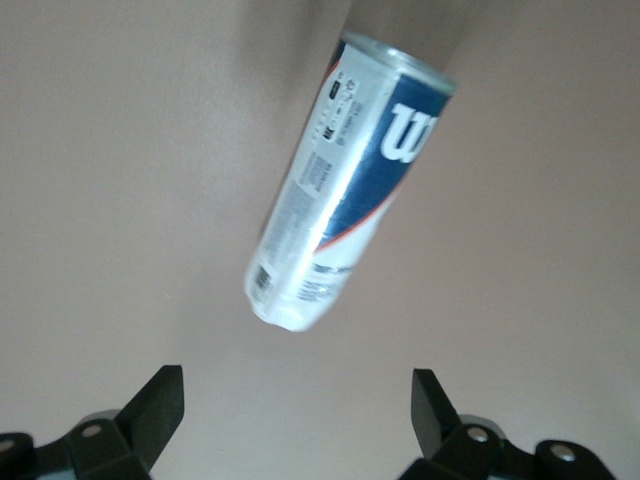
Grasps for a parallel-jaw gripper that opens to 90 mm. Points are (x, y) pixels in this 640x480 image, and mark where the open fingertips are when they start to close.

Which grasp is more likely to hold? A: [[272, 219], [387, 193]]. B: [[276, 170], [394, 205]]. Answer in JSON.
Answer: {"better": "B", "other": "slips"}

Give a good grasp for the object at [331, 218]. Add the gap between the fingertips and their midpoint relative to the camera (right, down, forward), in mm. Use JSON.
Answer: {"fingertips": [[268, 181], [387, 223]], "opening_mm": 90, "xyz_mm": [5, -29, 272]}

